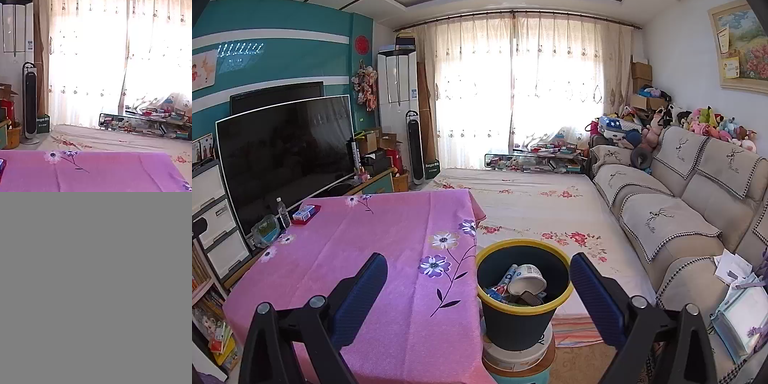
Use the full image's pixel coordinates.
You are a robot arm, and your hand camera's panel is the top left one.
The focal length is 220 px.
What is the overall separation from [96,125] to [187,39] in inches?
70.30

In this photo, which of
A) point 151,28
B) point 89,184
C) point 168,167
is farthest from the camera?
point 151,28

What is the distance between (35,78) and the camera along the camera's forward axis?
251.9 cm

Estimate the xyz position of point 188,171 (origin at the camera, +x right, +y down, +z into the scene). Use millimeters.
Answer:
(869, 604, 1826)

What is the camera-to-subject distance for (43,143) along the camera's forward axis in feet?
6.886

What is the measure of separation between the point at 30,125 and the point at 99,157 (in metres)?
2.107

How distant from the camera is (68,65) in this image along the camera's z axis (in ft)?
10.043

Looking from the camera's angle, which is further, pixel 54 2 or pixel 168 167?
pixel 54 2

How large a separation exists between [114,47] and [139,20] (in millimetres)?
537

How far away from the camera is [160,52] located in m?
2.966

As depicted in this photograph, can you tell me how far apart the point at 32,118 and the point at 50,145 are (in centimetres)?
65.3

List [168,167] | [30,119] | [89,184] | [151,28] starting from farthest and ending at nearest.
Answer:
[151,28]
[30,119]
[168,167]
[89,184]

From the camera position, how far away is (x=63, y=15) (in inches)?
116.53

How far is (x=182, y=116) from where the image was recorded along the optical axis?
9.346 ft

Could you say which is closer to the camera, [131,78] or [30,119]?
[30,119]

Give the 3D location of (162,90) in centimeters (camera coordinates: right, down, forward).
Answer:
(93.4, -11.7, 305.3)

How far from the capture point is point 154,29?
114.68 inches

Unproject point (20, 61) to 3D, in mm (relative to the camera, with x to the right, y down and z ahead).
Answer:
(-893, -446, 2619)

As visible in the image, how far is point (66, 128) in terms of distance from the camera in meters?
2.718

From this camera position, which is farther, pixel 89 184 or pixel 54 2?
pixel 54 2

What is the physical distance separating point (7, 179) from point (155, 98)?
2808 millimetres

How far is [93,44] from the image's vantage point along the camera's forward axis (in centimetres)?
301.8

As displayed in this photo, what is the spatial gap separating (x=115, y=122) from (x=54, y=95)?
0.917 meters
